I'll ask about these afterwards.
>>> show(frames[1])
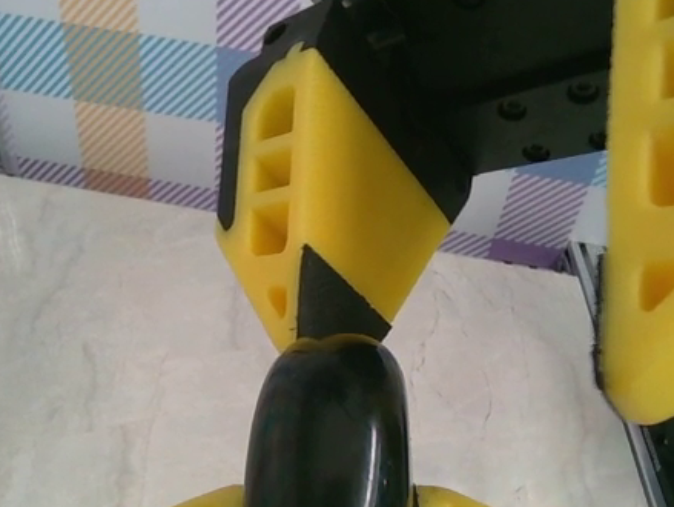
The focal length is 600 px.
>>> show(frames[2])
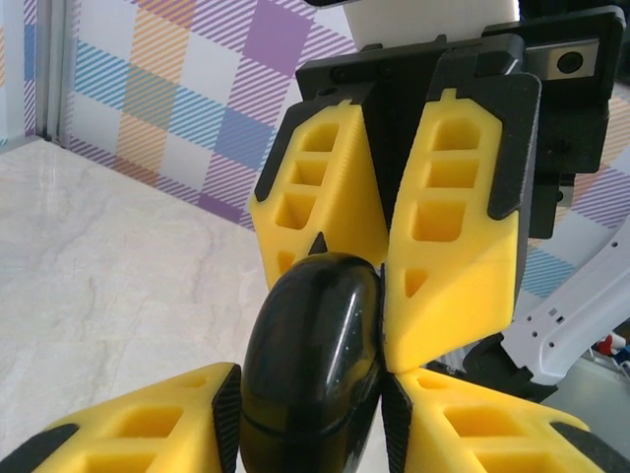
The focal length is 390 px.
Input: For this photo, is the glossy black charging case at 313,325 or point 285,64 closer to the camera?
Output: The glossy black charging case at 313,325.
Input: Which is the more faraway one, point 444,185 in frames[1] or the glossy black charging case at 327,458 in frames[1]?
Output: Point 444,185 in frames[1].
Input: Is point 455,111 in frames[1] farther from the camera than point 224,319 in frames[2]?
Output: Nope.
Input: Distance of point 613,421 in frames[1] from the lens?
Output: 500 mm.
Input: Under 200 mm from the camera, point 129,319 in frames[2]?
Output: Nope.
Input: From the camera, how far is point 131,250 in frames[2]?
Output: 531 mm.
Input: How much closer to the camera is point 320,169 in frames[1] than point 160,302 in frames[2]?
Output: 371 mm.
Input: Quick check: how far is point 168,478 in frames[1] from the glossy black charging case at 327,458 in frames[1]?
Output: 384 mm.
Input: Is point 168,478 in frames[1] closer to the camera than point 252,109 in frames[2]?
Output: Yep.
